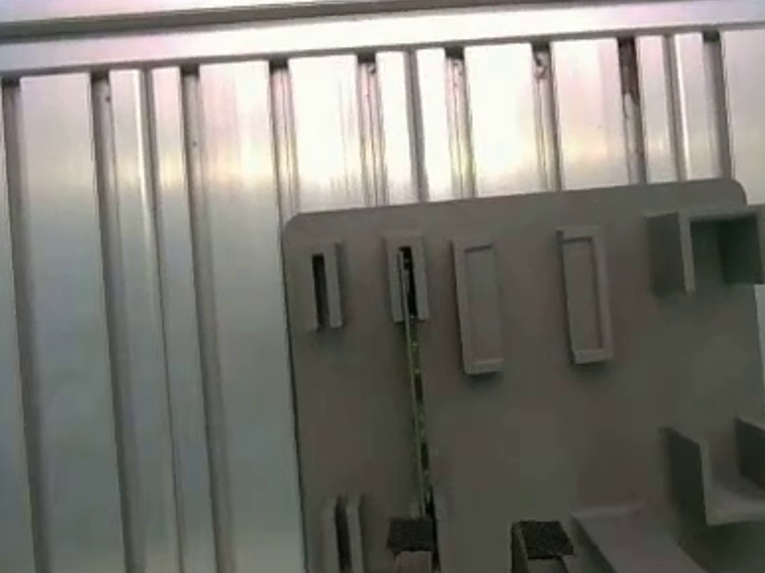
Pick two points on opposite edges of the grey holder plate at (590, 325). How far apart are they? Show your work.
Real span ≈ 20.5 cm
Opposite edges: (302, 460), (762, 420)
Apparent span = √((762 − 302)² + (460 − 420)²) = 462 px
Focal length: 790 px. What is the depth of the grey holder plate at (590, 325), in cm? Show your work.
Distance = focal length × real span ÷ apparent span = 790 × 20.5 ÷ 462 = 35.1 cm
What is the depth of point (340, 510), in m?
0.332
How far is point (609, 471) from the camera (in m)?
0.345
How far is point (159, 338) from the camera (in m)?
0.348
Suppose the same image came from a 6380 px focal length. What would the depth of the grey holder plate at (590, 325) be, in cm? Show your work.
Distance = focal length × real span ÷ apparent span = 6380 × 20.5 ÷ 462 = 283.1 cm
